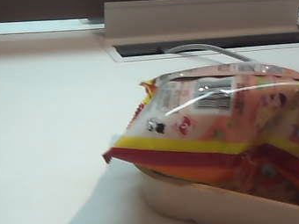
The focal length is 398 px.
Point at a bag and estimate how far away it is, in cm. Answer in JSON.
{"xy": [244, 125], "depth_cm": 24.4}
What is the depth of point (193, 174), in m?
0.258
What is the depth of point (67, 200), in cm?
32.3
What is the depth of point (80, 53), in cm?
60.4
